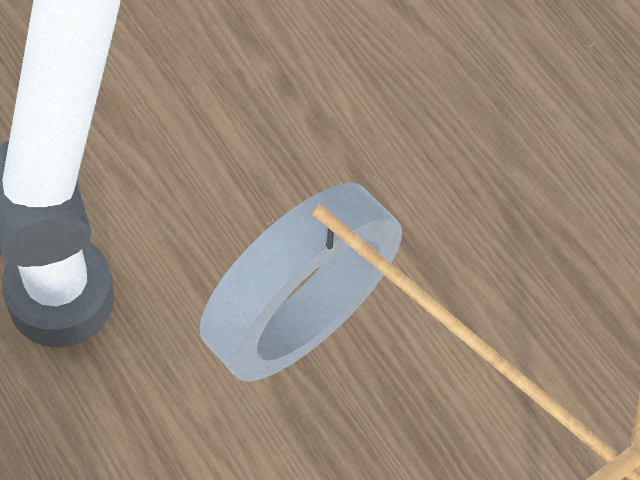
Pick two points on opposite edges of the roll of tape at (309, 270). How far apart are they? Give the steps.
Actual size: about 10.0 cm
Edges: (221, 359), (378, 202)
Apparent size = sqrt((378 - 221)^2 + (359 - 202)^2) = 222 px
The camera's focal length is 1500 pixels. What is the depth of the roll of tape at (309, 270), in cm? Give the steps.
Distance = focal length * actual size / apparent size = 1500 * 10.0 / 222 = 67.6 cm
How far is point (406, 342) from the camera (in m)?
0.975
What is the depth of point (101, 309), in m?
0.949
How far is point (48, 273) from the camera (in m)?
0.899
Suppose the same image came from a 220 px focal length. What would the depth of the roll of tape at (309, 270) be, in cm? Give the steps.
Distance = focal length * actual size / apparent size = 220 * 10.0 / 222 = 9.9 cm
